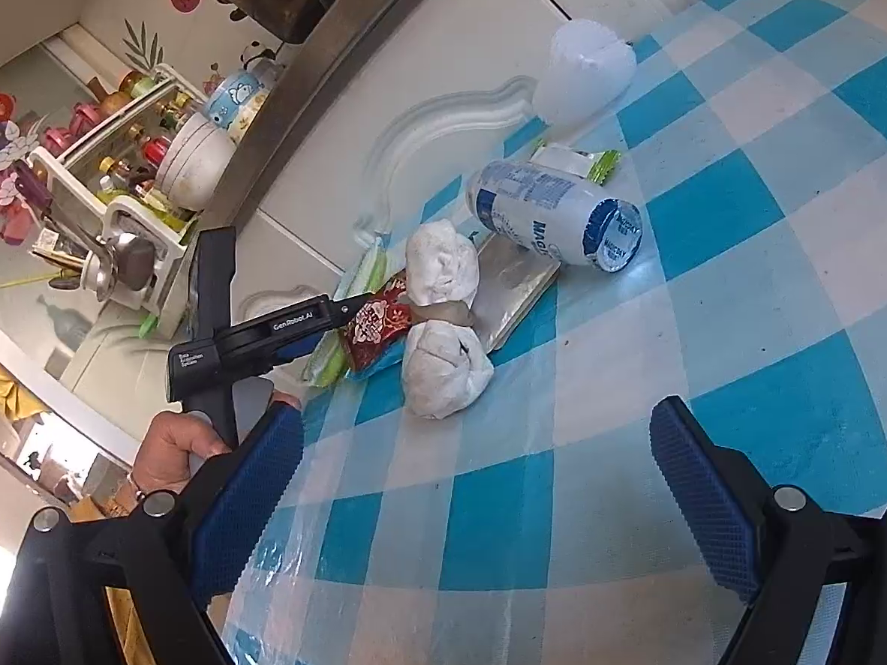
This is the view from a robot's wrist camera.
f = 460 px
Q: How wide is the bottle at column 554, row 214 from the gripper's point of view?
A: 3.9 cm
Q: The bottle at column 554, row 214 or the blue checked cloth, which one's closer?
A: The blue checked cloth
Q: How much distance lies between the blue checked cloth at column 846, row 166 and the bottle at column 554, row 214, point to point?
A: 12.8 cm
